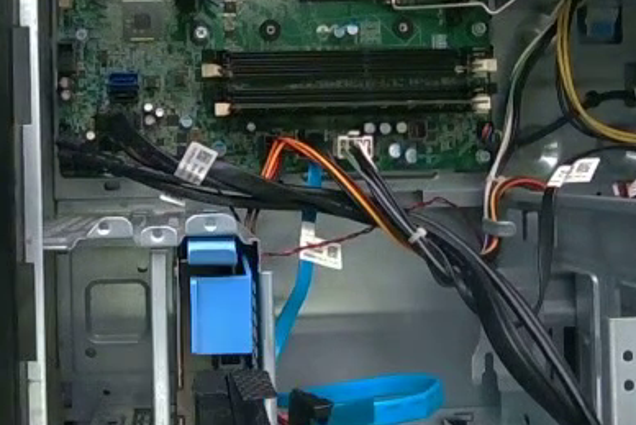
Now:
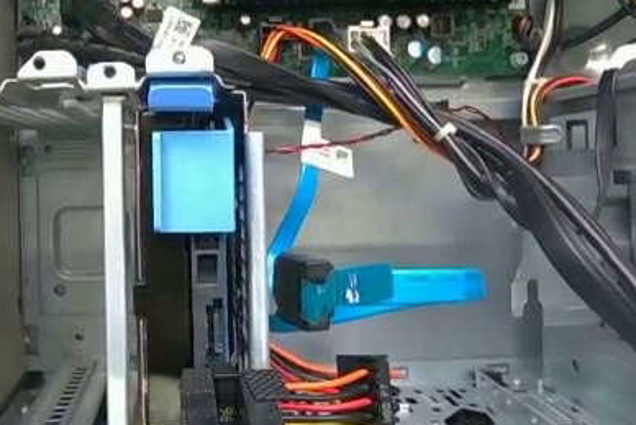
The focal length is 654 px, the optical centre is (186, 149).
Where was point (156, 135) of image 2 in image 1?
[193, 281]
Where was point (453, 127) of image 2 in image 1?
[423, 230]
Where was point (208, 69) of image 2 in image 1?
[232, 230]
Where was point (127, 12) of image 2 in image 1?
[150, 120]
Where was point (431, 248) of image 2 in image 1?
[408, 314]
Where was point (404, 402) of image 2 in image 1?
out of view
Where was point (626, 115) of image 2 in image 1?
[563, 224]
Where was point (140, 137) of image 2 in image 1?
[179, 277]
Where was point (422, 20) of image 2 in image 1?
[400, 126]
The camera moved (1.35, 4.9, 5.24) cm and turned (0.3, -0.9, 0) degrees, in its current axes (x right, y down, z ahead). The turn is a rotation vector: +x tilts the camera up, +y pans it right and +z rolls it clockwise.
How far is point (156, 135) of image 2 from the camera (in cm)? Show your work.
Same point in image 1: (193, 281)
Lens distortion: small
With the camera's turn undone = (193, 281) rotated by (-0.3, 0.9, 0) degrees = (203, 285)
Shift in y = 285 - 135 = 150 px
Pixels from centre = 285 - 149 = 136 px
Depth = (focal length · move down - pixels from centre · move ahead) / shift = (654 · 4.9 - 136 · 5.24) / 150 = (3204.6 - 712.64) / 150 = 2491.96 / 150 = 16.6 cm
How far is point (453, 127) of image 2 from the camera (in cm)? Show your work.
Same point in image 1: (423, 230)
Lens distortion: small
With the camera's turn undone = (423, 230) rotated by (-0.3, 0.9, 0) degrees = (435, 234)
Shift in y = 234 - 127 = 107 px
Pixels from centre = 234 - 149 = 85 px
Depth = (focal length · move down - pixels from centre · move ahead) / shift = (654 · 4.9 - 85 · 5.24) / 107 = (3204.6 - 445.4) / 107 = 2759.2 / 107 = 25.8 cm
